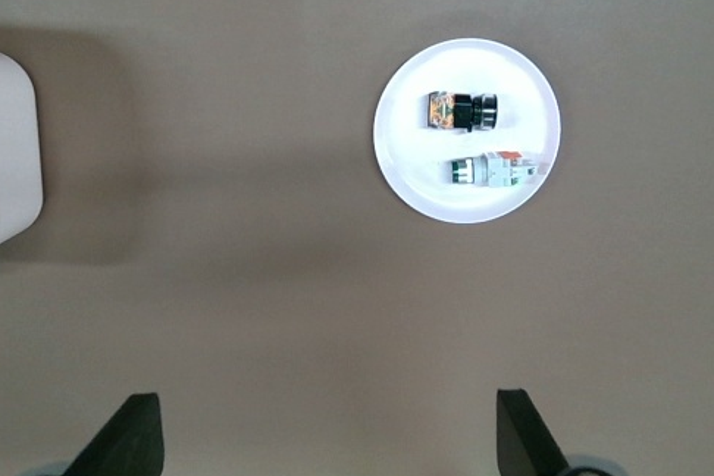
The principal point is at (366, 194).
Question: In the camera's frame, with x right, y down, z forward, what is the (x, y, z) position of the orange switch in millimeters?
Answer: (92, -82, 546)

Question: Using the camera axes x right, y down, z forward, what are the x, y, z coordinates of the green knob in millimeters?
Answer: (126, -26, 554)

